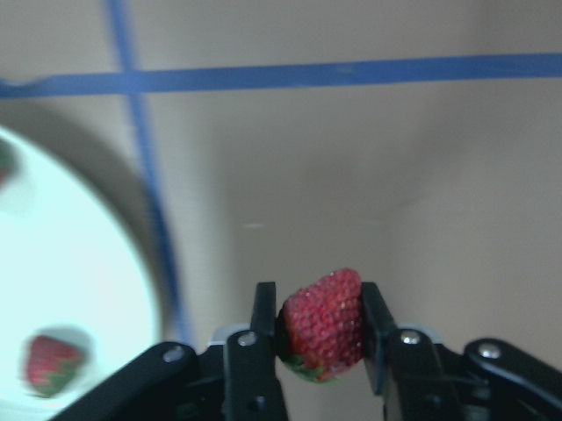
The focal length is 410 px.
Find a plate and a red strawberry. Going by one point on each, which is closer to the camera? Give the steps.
Plate: pixel (76, 284), depth ≈ 22.4 cm
Red strawberry: pixel (319, 322), depth ≈ 13.7 cm
Compare the depths: 13.7 < 22.4
Closer: red strawberry
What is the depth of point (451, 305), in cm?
21.9
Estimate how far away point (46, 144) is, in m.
0.204
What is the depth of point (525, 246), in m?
0.204
